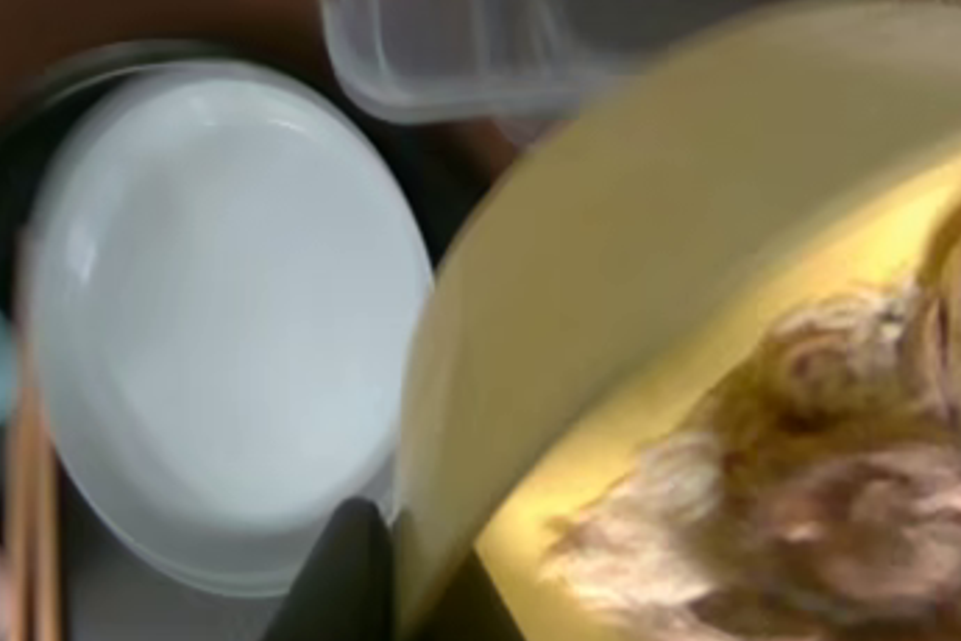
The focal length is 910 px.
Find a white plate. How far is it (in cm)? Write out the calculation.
Pixel: (229, 288)
Endpoints: (168, 574), (269, 74)
Span in the image = √((269 - 168)² + (574 - 74)²) = 510 px
Actual span ≈ 19.2 cm
Depth = focal length × actual span / span in the image = 910 × 19.2 / 510 = 34.3 cm
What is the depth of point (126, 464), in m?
0.365
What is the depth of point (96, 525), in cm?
37.7
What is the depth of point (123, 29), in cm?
36.7
